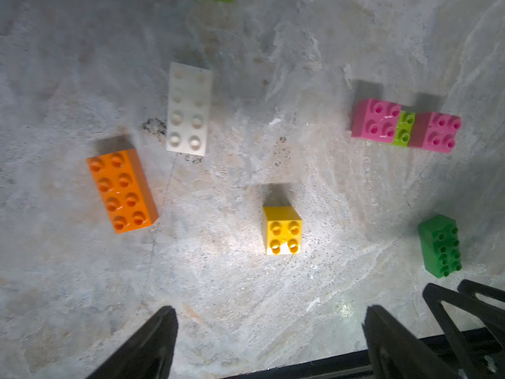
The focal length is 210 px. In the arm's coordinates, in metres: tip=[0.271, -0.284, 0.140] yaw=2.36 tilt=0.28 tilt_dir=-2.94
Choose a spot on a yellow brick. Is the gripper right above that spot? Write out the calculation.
Yellow brick: at (281, 217)
Spot straight below the gripper: (250, 211)
Offset right in the picture: about 0.026 m
Offset up in the picture: about 0.003 m
Picture right, in the arm's axes = (cos(yaw), sin(yaw)) = (cos(2.36), sin(2.36)) = (-0.710, 0.704)
Picture up, in the arm's axes = (-sin(yaw), cos(yaw)) = (-0.704, -0.710)
Move = offset right * picture right + offset up * picture up = 0.026 * (-0.710, 0.704) + 0.003 * (-0.704, -0.710) = (-0.021, 0.016) m
Target = tip + move = (0.271, -0.284) + (-0.021, 0.016) = (0.250, -0.268) m
Length of the move = sqrt((-0.021)^2 + 0.016^2) = 0.026 m
Lined up (within 0.02 m)? 0.026 >= 0.02, so no
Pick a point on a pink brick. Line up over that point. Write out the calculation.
Pink brick: at (376, 114)
Spot straight below the gripper: (250, 211)
Offset right in the picture: about 0.110 m
Offset up in the picture: about 0.089 m
Picture right, in the arm's axes = (cos(yaw), sin(yaw)) = (cos(2.36), sin(2.36)) = (-0.710, 0.704)
Picture up, in the arm's axes = (-sin(yaw), cos(yaw)) = (-0.704, -0.710)
Move = offset right * picture right + offset up * picture up = 0.110 * (-0.710, 0.704) + 0.089 * (-0.704, -0.710) = (-0.141, 0.014) m
Target = tip + move = (0.271, -0.284) + (-0.141, 0.014) = (0.130, -0.270) m
Length of the move = sqrt((-0.141)^2 + 0.014^2) = 0.142 m
Lined up to begin with (within 0.02 m)? 0.142 >= 0.02, so no
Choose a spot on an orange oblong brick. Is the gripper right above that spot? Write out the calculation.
Orange oblong brick: at (116, 170)
Spot straight below the gripper: (250, 211)
Offset right in the picture: about -0.112 m
Offset up in the picture: about 0.046 m
Picture right, in the arm's axes = (cos(yaw), sin(yaw)) = (cos(2.36), sin(2.36)) = (-0.710, 0.704)
Picture up, in the arm's axes = (-sin(yaw), cos(yaw)) = (-0.704, -0.710)
Move = offset right * picture right + offset up * picture up = -0.112 * (-0.710, 0.704) + 0.046 * (-0.704, -0.710) = (0.047, -0.112) m
Target = tip + move = (0.271, -0.284) + (0.047, -0.112) = (0.318, -0.396) m
Length of the move = sqrt(0.047^2 + (-0.112)^2) = 0.121 m
Lined up (within 0.02 m)? 0.121 >= 0.02, so no
